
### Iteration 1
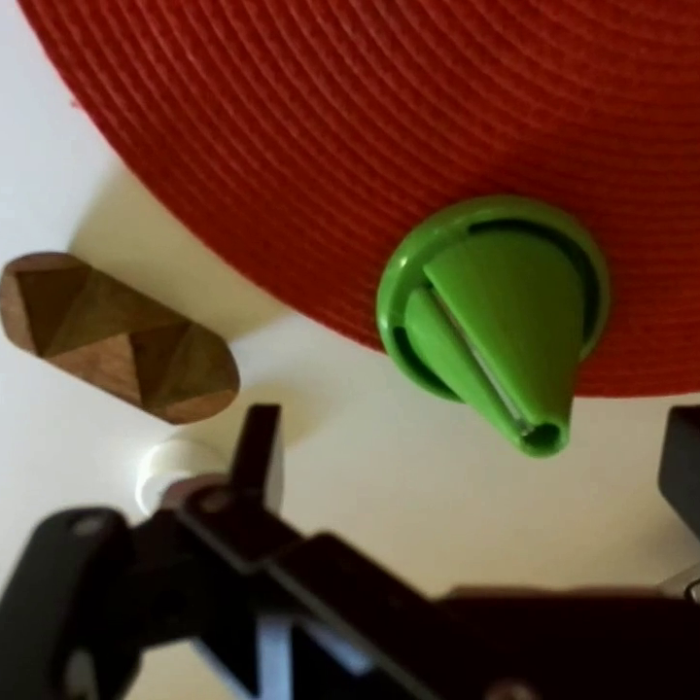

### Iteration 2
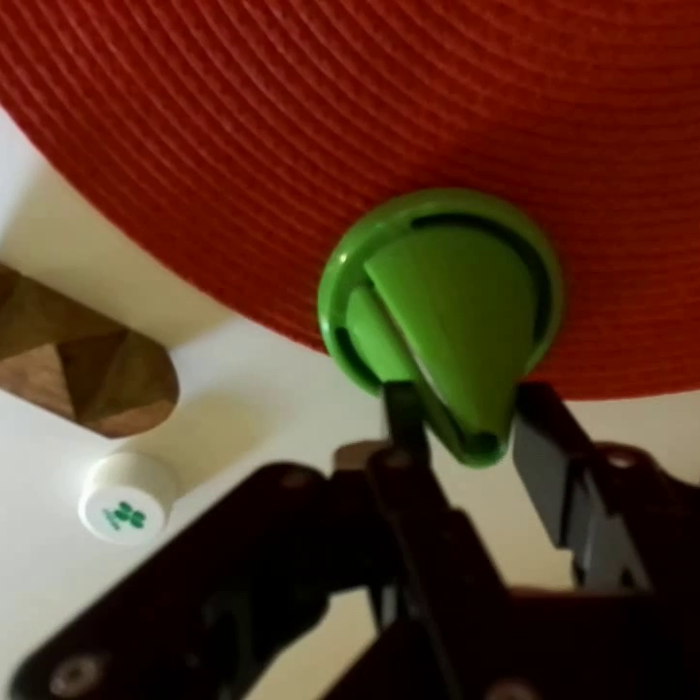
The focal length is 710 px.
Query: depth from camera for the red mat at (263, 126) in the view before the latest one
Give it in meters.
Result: roughly 0.198 meters
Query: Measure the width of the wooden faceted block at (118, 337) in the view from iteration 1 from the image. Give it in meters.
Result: roughly 0.032 meters
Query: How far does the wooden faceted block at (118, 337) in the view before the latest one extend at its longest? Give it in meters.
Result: roughly 0.074 meters
